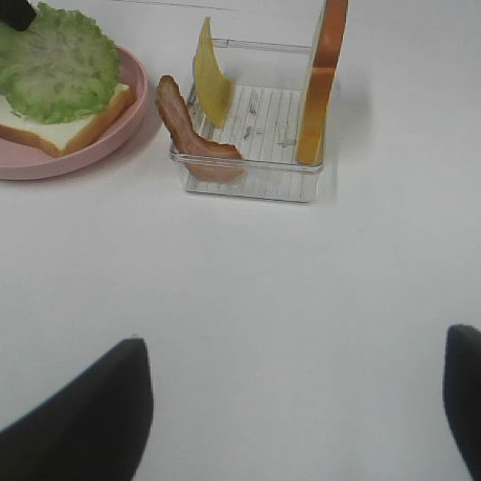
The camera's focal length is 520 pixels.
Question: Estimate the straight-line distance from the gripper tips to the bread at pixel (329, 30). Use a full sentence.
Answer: The bread at pixel (329, 30) sits 13.8 inches from the gripper's fingertips.

